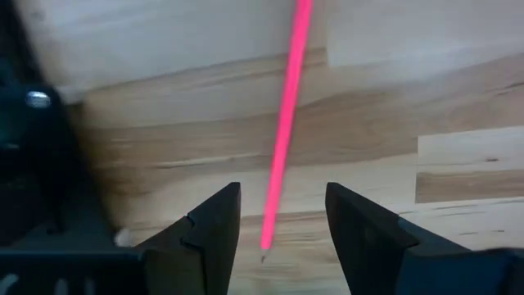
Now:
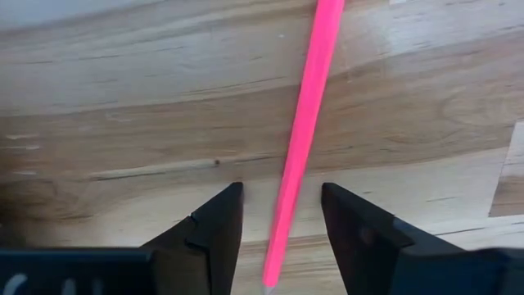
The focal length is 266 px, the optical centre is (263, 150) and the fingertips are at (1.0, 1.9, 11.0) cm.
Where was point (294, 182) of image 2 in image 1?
[279, 173]
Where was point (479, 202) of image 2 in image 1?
[406, 191]
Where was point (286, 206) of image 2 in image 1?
[274, 192]
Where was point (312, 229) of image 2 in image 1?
[295, 208]
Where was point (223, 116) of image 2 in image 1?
[236, 130]
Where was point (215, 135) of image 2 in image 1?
[230, 141]
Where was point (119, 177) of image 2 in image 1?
[173, 166]
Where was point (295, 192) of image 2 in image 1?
[280, 181]
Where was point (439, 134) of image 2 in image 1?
[371, 143]
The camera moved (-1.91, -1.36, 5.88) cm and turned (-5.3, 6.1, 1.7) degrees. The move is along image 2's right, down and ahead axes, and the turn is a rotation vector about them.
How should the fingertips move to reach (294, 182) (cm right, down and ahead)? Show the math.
In image 1: (279, 173)
Lens distortion: small
Without the rotation = (279, 173) rotated by (5.3, -6.1, -1.7) degrees = (251, 148)
Parallax in x = 251 − 294 = -43 px
Pixels from centre = 251 − 263 = -12 px
Depth = (focal length × move right − pixels from centre × move ahead) / parallax = (266 × (-1.91) − (-12) × 5.88) / (-43) = (-508.06 − (-70.56)) / (-43) = -437.5 / (-43) = 10.2 cm
Right of the camera = (x − centre x) × depth / focal length = (294 − 263) × 10.2 / 266 = 1.2 cm
Down from the camera = (y − centre y) × depth / focal length = (182 − 150) × 10.2 / 266 = 1.2 cm
From the fingertips = (right, down, depth) − fingertips = (1.2, 1.2, 10.2) − (1.0, 1.9, 11.0) = (0.2, -0.7, -0.8) cm
Between the fingers? yes
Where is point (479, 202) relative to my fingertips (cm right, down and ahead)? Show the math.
In image 1: (406, 191)
Lens distortion: small
Without the rotation = (406, 191) rotated by (5.3, -6.1, -1.7) degrees = (371, 161)
Parallax in x = 371 − 479 = -108 px
Pixels from centre = 371 − 263 = 108 px
Depth = (focal length × move right − pixels from centre × move ahead) / parallax = (266 × (-1.91) − 108 × 5.88) / (-108) = (-508.06 − 635.04) / (-108) = -1143.1 / (-108) = 10.6 cm
Right of the camera = (x − centre x) × depth / focal length = (479 − 263) × 10.6 / 266 = 8.6 cm
Down from the camera = (y − centre y) × depth / focal length = (202 − 150) × 10.6 / 266 = 2.1 cm
From the fingertips = (right, down, depth) − fingertips = (8.6, 2.1, 10.6) − (1.0, 1.9, 11.0) = (7.6, 0.2, -0.4) cm
Between the fingers? no
